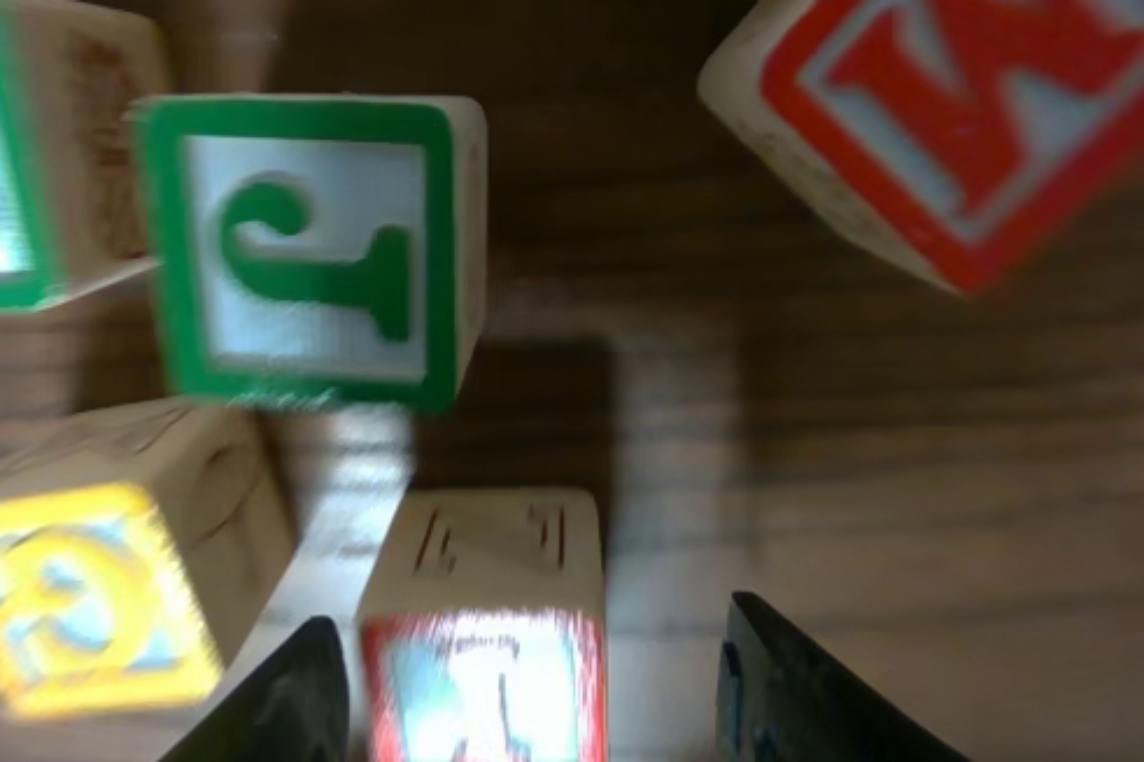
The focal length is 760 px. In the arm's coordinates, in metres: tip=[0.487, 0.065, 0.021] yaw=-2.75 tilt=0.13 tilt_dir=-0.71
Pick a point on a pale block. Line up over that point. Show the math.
Pale block: pixel (103, 560)
Where the gripper would land: (510, 672)
Gap right in the image ≈ -0.047 m
Gap up in the image ≈ 0.017 m
Image right, in the arm's axes = (cos(yaw), sin(yaw)) = (cos(-2.75), sin(-2.75)) = (-0.924, -0.382)
Image up, in the arm's axes = (-sin(yaw), cos(yaw)) = (0.382, -0.924)
Move = gap right × image right + gap up × image up = -0.047 × (-0.924, -0.382) + 0.017 × (0.382, -0.924) = (0.050, 0.002) m
Goal = tip + move = (0.487, 0.065) + (0.050, 0.002) = (0.537, 0.067) m
Distance to move = √(0.050² + 0.002²) = 0.050 m
Lined up to begin with (within 0.02 m)? 0.050 ≥ 0.02, so no
